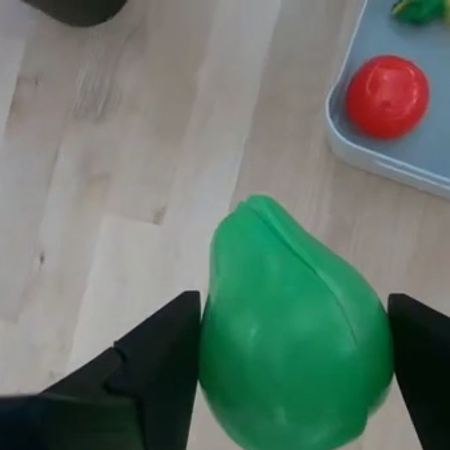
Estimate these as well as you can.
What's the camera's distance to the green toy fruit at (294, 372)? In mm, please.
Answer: 88 mm
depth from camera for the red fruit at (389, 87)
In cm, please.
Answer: 27.4 cm
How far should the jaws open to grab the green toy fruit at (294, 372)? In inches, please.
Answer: 1.8 in
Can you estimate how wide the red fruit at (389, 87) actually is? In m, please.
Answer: 0.052 m
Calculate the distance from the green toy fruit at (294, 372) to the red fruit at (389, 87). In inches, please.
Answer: 9.3 in
